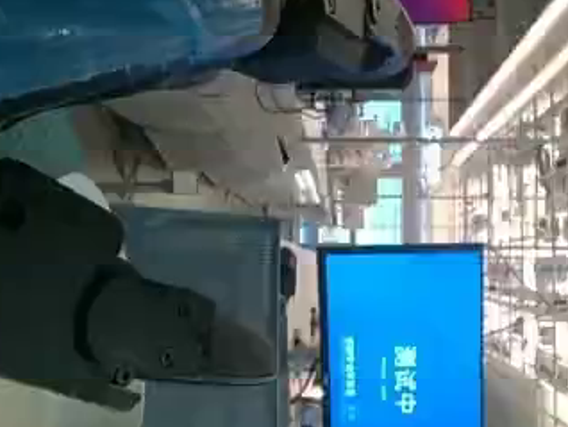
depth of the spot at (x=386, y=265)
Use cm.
around 163 cm
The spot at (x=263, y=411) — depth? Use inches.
around 49 in
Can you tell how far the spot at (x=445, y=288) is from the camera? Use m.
around 1.63 m
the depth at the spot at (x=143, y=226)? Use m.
around 1.31 m
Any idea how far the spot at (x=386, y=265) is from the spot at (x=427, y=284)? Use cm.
around 11 cm
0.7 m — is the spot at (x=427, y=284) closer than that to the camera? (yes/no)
no
